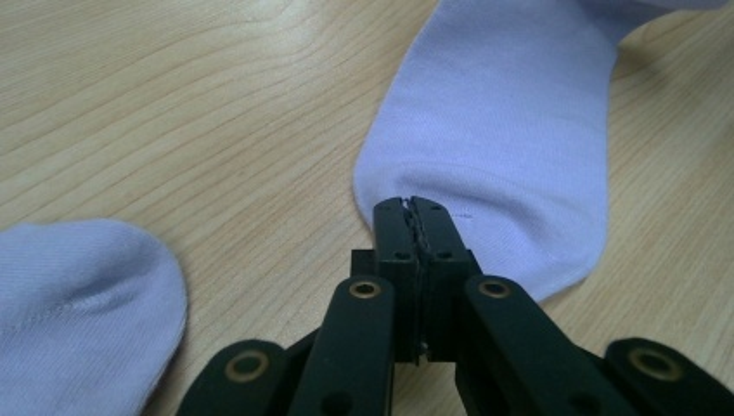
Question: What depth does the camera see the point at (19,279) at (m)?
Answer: 0.093m.

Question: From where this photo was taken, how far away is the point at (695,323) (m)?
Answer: 0.108m.

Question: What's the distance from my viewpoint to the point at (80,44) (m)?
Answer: 0.151m.

